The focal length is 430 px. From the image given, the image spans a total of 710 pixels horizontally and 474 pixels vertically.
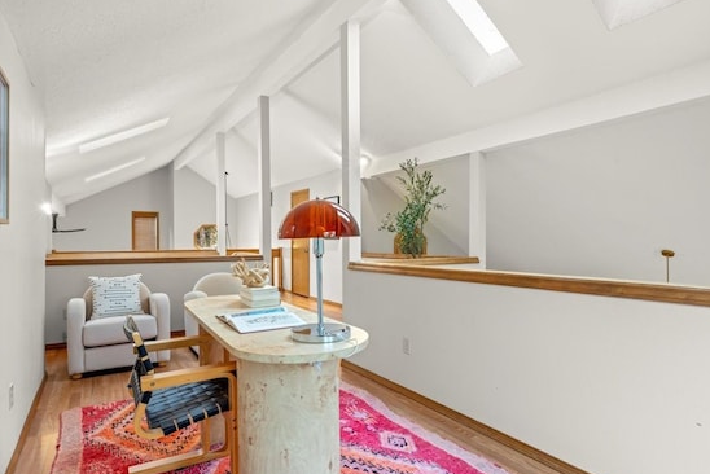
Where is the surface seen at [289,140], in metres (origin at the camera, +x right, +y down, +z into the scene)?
(-1.01, -1.47, 6.65)

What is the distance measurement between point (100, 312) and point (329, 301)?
12.2 feet

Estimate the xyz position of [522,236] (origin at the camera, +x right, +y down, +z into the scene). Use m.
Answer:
(1.90, 0.00, 4.92)

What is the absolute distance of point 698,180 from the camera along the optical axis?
3.20 metres

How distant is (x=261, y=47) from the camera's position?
389 centimetres

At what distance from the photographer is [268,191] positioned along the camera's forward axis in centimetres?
490

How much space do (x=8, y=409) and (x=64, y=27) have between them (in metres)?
1.79

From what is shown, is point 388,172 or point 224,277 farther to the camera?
point 388,172

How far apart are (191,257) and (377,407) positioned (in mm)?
2879

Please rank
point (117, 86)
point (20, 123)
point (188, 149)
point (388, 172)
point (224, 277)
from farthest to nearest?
point (188, 149) → point (388, 172) → point (224, 277) → point (117, 86) → point (20, 123)

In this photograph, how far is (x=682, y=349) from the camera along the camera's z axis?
1.58 meters

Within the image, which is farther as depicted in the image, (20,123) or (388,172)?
(388,172)

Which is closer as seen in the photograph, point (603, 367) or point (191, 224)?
point (603, 367)

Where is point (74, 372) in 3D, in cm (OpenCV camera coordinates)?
(-210, 101, 318)

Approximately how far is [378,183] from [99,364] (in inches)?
161

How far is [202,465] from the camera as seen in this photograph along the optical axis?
2.00 meters

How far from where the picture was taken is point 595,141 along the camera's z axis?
3.56 metres

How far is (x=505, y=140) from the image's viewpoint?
397 centimetres

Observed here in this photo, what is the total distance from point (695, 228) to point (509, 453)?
2597 millimetres

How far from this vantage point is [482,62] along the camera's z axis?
3681 mm

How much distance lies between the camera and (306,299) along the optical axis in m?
7.29

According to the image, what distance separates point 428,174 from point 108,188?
8.53m

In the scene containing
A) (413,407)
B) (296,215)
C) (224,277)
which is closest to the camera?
(296,215)
